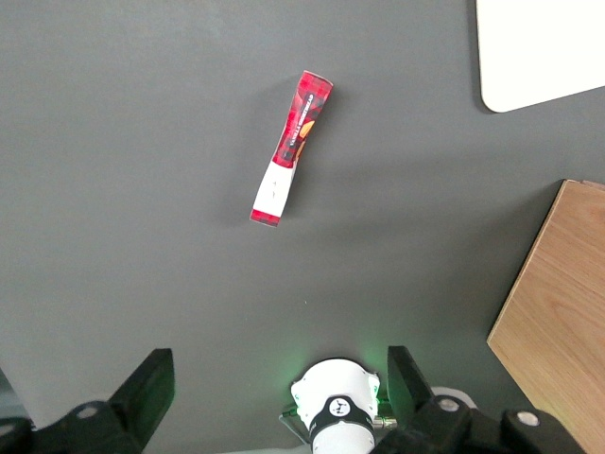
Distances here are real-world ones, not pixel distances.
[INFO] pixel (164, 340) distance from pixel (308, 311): 293mm.
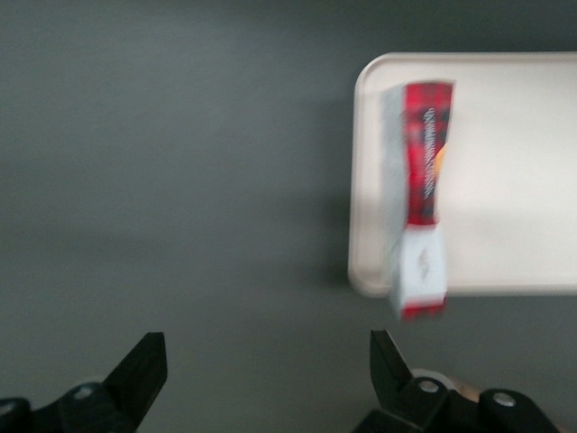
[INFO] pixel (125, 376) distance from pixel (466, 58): 404mm.
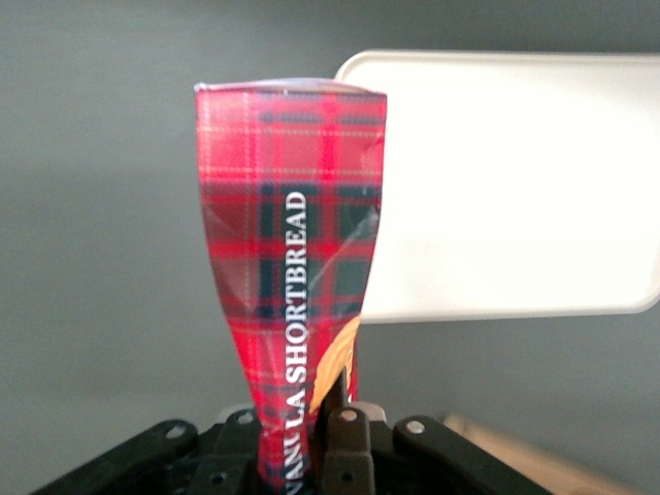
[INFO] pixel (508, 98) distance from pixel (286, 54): 221mm.
